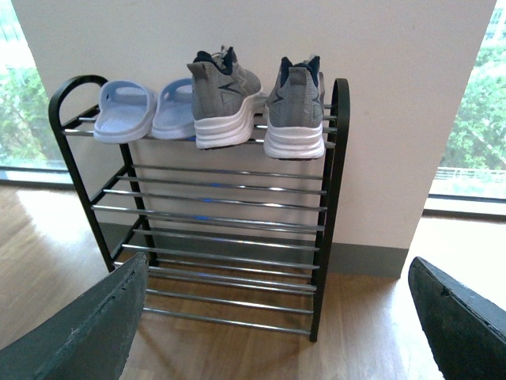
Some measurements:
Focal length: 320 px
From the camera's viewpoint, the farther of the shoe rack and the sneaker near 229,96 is the shoe rack.
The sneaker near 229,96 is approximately 11cm in width.
